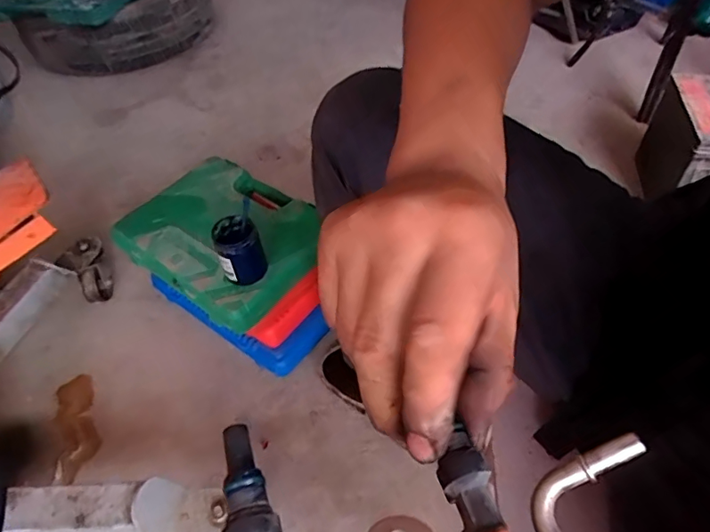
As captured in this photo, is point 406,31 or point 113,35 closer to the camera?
point 406,31

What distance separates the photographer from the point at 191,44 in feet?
5.322

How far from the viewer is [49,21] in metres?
1.376

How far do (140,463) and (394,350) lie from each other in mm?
692

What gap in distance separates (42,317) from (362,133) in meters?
0.769

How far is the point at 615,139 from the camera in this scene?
3.942 feet

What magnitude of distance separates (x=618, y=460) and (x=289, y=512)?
1.948 feet

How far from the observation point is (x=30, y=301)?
78.6 cm

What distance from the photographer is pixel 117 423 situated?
30.36 inches

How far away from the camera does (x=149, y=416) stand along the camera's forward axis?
77.9 centimetres

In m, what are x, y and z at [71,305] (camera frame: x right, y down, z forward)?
(-0.519, 0.073, 0.910)

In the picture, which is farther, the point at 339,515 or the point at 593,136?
the point at 593,136

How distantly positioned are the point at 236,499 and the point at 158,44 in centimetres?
168.0

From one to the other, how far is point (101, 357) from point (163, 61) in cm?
108.9

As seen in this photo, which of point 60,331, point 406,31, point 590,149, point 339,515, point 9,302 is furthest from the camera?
point 590,149

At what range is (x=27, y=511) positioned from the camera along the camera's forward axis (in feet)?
1.852

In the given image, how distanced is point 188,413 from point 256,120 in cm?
87.2

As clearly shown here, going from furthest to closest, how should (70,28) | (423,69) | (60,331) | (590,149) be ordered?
1. (70,28)
2. (590,149)
3. (60,331)
4. (423,69)

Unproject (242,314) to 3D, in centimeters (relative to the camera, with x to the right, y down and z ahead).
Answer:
(-15.0, 6.5, 66.3)

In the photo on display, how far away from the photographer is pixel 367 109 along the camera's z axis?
40.6 centimetres

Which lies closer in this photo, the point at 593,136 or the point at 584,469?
the point at 584,469

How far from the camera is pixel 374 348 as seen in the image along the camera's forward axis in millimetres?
179

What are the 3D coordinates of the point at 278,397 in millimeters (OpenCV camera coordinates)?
(-124, 212, 802)
